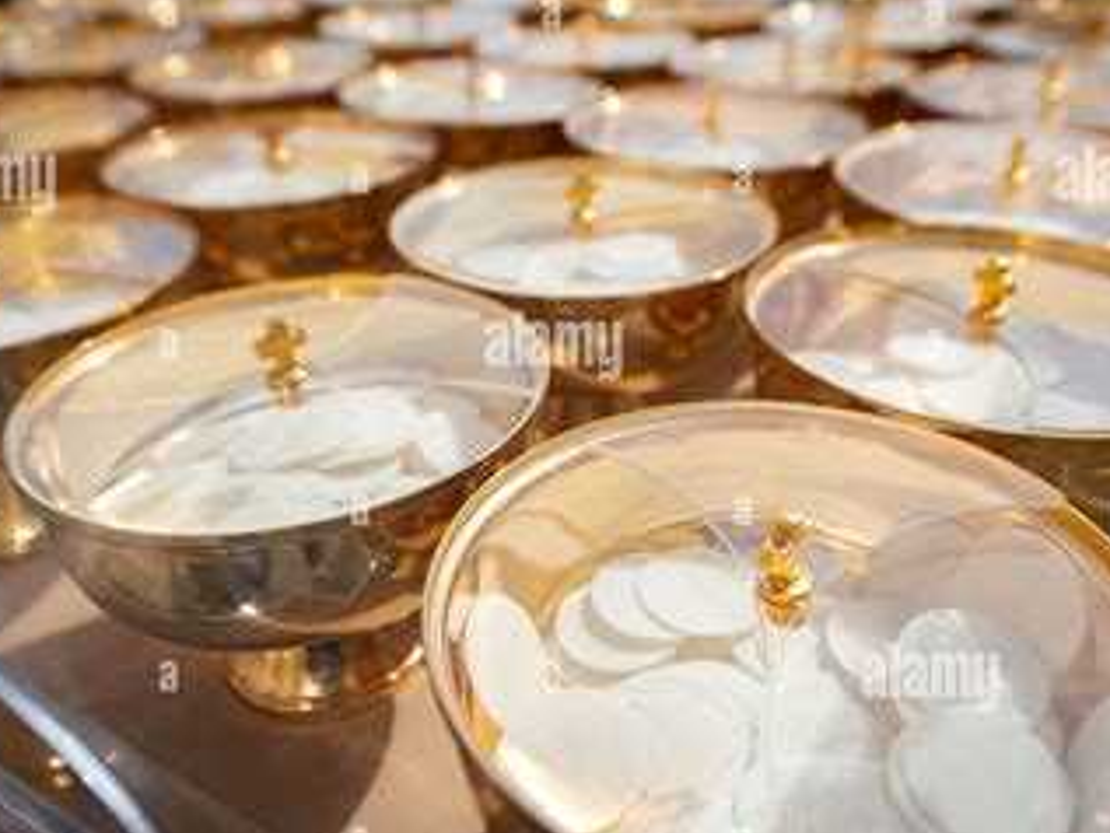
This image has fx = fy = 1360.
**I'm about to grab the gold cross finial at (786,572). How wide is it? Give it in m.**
0.011 m.

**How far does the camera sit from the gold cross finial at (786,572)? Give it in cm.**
28.3 cm.

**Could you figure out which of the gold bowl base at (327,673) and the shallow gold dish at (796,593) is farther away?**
The gold bowl base.

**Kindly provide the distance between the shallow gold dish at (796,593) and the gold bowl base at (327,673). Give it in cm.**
11.7 cm.

